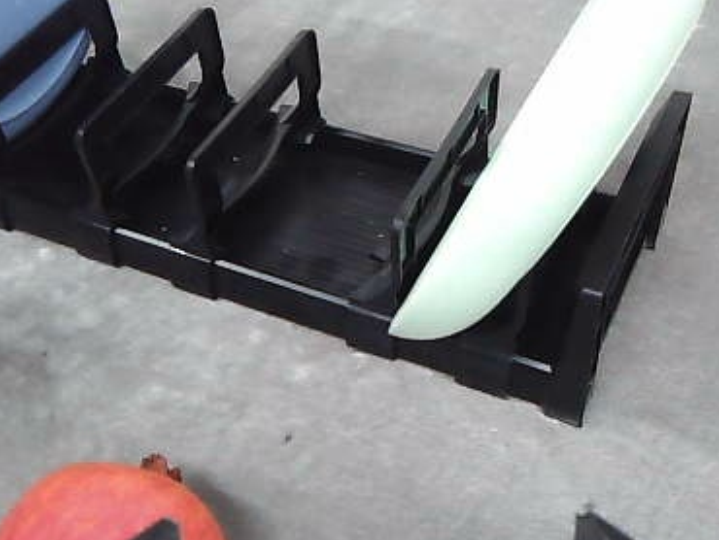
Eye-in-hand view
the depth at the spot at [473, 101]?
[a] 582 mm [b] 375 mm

b

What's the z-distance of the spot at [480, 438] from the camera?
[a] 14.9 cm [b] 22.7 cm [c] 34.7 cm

c

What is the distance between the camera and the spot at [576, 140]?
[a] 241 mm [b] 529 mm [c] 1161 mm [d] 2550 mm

a

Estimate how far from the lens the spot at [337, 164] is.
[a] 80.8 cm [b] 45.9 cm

b

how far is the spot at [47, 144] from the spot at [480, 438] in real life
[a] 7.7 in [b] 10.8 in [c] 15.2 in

b

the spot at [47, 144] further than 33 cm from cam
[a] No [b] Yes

b

